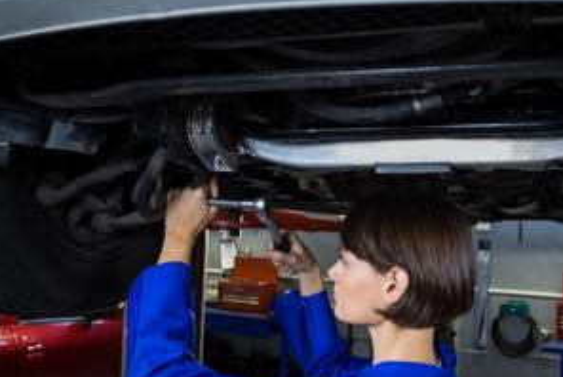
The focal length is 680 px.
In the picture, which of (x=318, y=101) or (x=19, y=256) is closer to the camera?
(x=318, y=101)

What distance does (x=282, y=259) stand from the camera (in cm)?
146

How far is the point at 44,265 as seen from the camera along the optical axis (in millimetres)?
1408

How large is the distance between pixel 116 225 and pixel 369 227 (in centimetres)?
58

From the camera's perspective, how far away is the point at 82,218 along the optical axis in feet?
4.89

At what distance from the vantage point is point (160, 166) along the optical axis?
124 centimetres

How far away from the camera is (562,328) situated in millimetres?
4582

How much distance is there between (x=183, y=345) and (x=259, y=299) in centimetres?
545

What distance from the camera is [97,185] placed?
56.9 inches

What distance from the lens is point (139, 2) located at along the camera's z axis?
0.53 meters

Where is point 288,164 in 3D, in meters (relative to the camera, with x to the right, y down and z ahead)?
(0.01, -0.04, 1.09)

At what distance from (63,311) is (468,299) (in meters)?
0.86

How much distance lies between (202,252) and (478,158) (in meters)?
1.36

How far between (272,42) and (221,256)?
7.30m

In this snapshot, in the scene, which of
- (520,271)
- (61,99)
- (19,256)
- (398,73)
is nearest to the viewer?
(398,73)

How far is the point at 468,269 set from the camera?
3.74 feet

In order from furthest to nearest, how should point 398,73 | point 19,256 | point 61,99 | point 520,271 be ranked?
point 520,271, point 19,256, point 61,99, point 398,73

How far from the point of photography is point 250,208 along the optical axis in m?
1.20

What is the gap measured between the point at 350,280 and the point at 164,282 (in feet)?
0.95

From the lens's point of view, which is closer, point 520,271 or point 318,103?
point 318,103

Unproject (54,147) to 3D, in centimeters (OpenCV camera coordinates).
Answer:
(-36, -7, 115)

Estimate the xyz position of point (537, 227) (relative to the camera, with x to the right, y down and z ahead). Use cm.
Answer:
(212, 32, 538)

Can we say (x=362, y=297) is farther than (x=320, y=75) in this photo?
Yes
